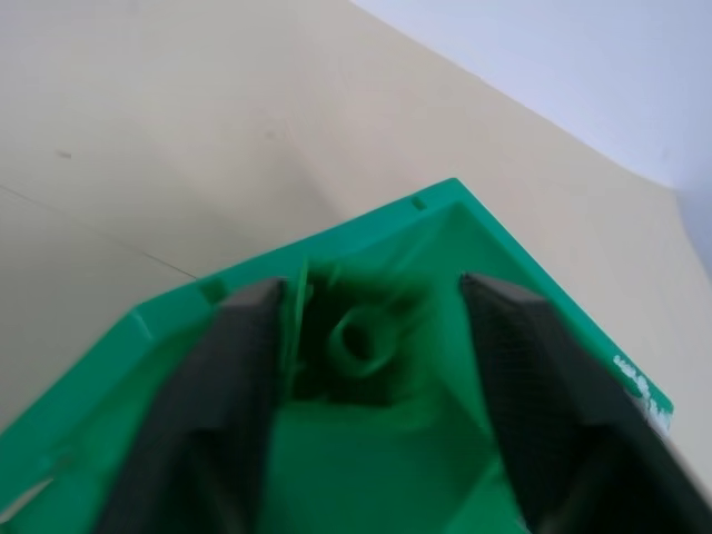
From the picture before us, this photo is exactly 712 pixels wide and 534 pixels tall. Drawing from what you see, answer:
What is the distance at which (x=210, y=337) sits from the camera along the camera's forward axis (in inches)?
2.74

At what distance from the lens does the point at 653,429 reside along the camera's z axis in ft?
0.217

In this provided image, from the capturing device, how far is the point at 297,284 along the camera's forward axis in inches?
4.13

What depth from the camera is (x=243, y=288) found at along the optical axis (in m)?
0.086

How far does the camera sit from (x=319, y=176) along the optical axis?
0.879ft

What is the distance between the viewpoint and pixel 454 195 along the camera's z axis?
162mm

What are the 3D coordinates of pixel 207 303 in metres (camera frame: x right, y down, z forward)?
(-0.031, 0.008, 0.096)

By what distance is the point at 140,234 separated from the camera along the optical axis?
7.85 inches

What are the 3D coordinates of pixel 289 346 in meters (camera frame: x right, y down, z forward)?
(-0.013, 0.018, 0.096)

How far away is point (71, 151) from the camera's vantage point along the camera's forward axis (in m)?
0.210

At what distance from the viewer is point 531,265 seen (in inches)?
6.35

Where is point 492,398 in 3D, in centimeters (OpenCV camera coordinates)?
(2.7, 2.6, 8.3)
